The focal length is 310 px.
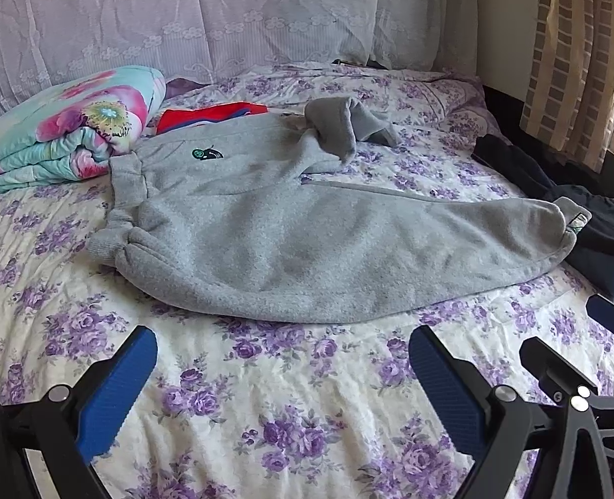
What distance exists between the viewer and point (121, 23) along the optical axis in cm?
51.5

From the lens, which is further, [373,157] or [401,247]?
[373,157]

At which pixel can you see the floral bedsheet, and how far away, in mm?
[260,415], 185 mm

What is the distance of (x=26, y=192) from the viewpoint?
340 mm

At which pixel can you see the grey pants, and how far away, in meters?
(285,226), 0.350 meters

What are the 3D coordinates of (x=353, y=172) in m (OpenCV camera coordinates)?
(0.076, -0.124, 0.483)

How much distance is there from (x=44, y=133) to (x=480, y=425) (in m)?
0.579

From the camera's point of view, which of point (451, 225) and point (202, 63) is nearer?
point (451, 225)

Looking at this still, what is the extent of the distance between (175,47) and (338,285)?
2.495 feet

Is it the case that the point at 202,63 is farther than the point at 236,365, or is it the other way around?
the point at 202,63

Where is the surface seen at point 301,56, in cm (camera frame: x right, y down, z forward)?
(-0.6, -51.8, 71.0)

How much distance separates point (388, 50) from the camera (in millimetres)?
750

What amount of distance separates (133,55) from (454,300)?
2.878ft

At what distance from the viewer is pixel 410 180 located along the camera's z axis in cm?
48.3

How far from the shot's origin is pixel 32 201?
325mm

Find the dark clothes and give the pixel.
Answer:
(604,226)

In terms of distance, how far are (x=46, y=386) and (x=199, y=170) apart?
0.322m

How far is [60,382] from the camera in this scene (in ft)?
0.499

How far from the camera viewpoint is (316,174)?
465 mm

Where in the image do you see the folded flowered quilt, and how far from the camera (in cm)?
(75, 136), 34.9 cm

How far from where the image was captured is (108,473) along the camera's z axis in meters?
0.124
